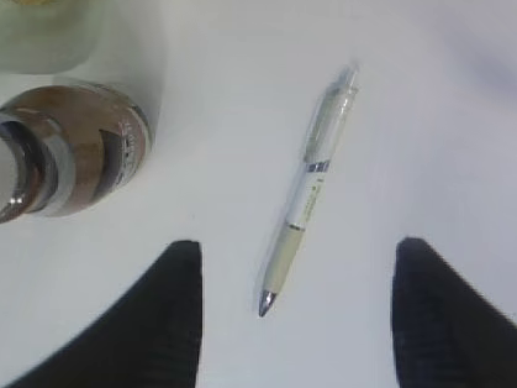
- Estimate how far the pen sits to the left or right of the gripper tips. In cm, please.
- 0.9 cm to the right
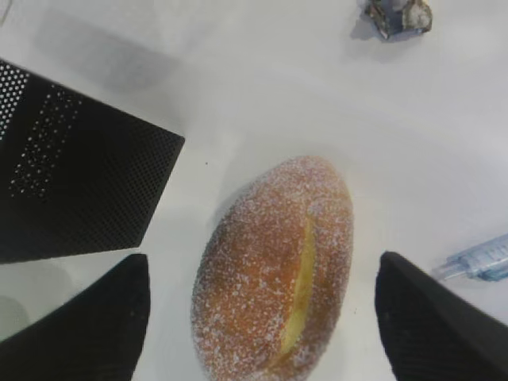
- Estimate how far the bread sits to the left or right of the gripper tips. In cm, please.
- 0.5 cm to the right
